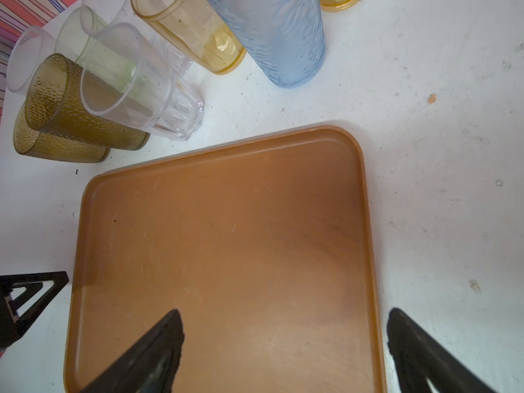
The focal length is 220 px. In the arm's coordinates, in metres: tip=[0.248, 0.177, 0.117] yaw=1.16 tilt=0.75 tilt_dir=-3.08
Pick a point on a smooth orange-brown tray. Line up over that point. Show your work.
Smooth orange-brown tray: at (229, 233)
Where the gripper would land: (325, 280)
Gap right in the image ~ -0.097 m
Gap up in the image ~ 0.038 m
Image right, in the arm's axes = (cos(yaw), sin(yaw)) = (cos(1.16), sin(1.16)) = (0.399, 0.917)
Image up, in the arm's axes = (-sin(yaw), cos(yaw)) = (-0.917, 0.399)
Move = gap right * image right + gap up * image up = -0.097 * (0.399, 0.917) + 0.038 * (-0.917, 0.399) = (-0.074, -0.074) m
Goal = tip + move = (0.248, 0.177) + (-0.074, -0.074) = (0.174, 0.103) m
Distance to move = sqrt((-0.074)**2 + (-0.074)**2) = 0.105 m
Already lined up (within 0.02 m)? 0.105 >= 0.02, so no
